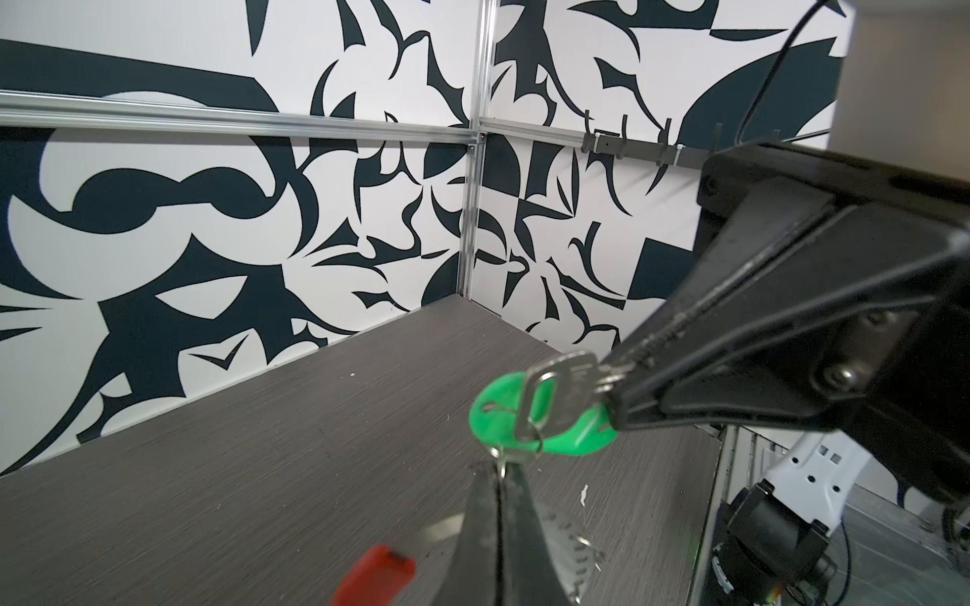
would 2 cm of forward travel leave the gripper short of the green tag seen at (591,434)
no
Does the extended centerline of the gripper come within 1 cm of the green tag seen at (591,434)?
no
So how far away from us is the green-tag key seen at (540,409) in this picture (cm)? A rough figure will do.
8 cm
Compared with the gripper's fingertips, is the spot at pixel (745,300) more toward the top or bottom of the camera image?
top
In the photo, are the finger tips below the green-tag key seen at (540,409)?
yes
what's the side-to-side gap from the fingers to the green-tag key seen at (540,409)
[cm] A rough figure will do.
1 cm right
